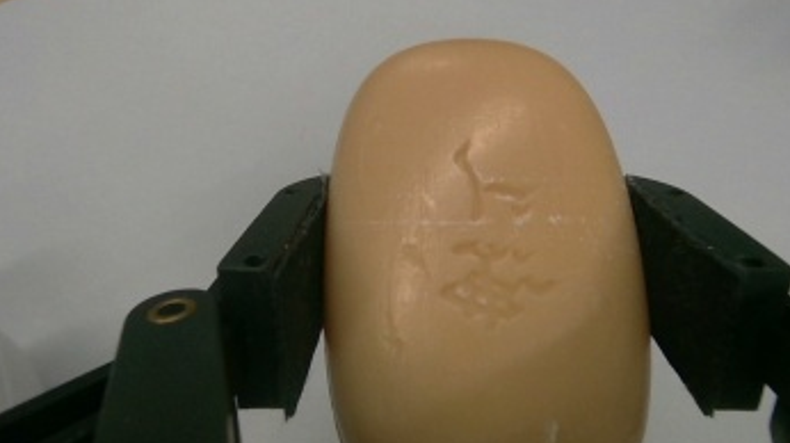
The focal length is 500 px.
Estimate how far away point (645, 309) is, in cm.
8.4
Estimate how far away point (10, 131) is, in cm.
24.6
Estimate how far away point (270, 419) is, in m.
0.177
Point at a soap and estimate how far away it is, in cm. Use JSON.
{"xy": [487, 334], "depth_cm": 7.2}
